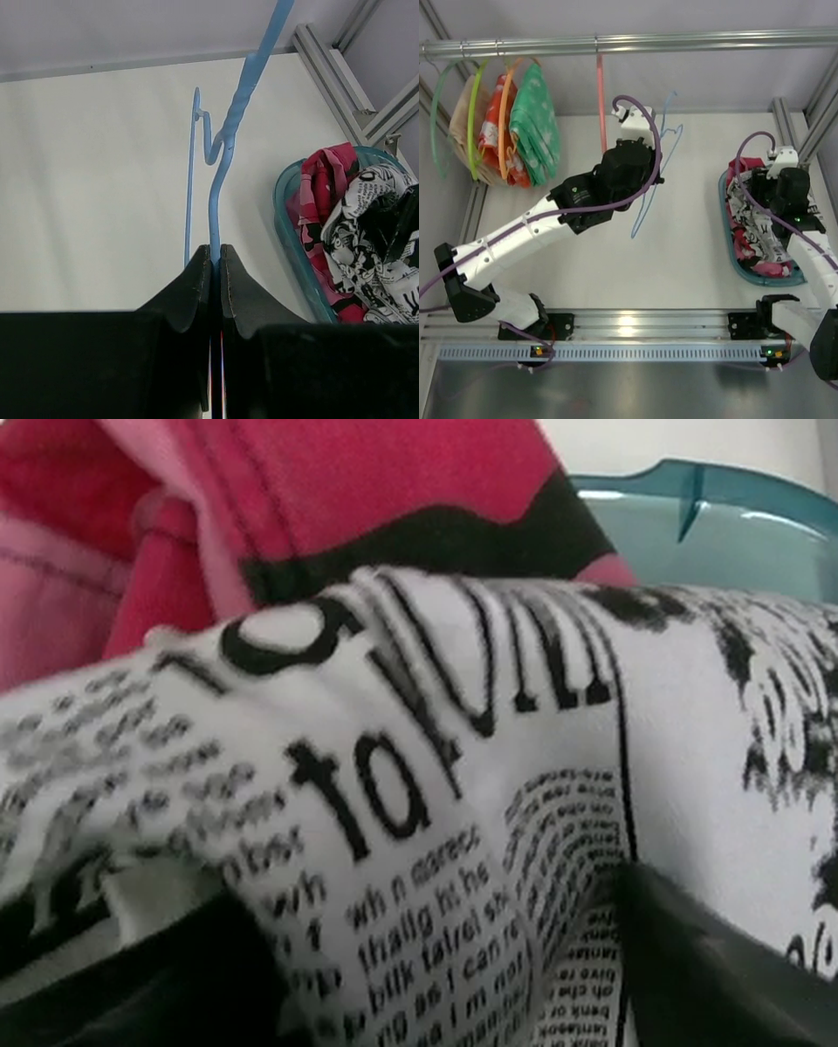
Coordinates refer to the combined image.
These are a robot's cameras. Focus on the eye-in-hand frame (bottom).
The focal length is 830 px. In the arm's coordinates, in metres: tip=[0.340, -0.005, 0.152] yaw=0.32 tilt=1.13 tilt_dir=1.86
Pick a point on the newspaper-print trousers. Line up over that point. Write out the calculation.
Newspaper-print trousers: at (434, 745)
Spot straight below the gripper: (454, 884)
Offset right in the picture ≈ -0.005 m
Offset up in the picture ≈ 0.011 m
Picture right, in the arm's axes = (cos(yaw), sin(yaw)) = (cos(0.32), sin(0.32)) = (0.949, 0.315)
Picture up, in the arm's axes = (-sin(yaw), cos(yaw)) = (-0.315, 0.949)
Move = offset right * picture right + offset up * picture up = -0.005 * (0.949, 0.315) + 0.011 * (-0.315, 0.949) = (-0.008, 0.009) m
Target = tip + move = (0.340, -0.005) + (-0.008, 0.009) = (0.332, 0.004) m
Distance to move = sqrt((-0.008)^2 + 0.009^2) = 0.012 m
Lined up already (within 0.02 m)? 0.012 < 0.02, so yes
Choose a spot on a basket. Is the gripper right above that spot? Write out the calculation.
Basket: at (793, 522)
Spot straight below the gripper: (454, 884)
Offset right in the picture ≈ 0.093 m
Offset up in the picture ≈ 0.104 m
Picture right, in the arm's axes = (cos(yaw), sin(yaw)) = (cos(0.32), sin(0.32)) = (0.949, 0.315)
Picture up, in the arm's axes = (-sin(yaw), cos(yaw)) = (-0.315, 0.949)
Move = offset right * picture right + offset up * picture up = 0.093 * (0.949, 0.315) + 0.104 * (-0.315, 0.949) = (0.055, 0.128) m
Target = tip + move = (0.340, -0.005) + (0.055, 0.128) = (0.395, 0.123) m
Distance to move = sqrt(0.055^2 + 0.128^2) = 0.139 m
Lined up (within 0.02 m)? 0.139 >= 0.02, so no
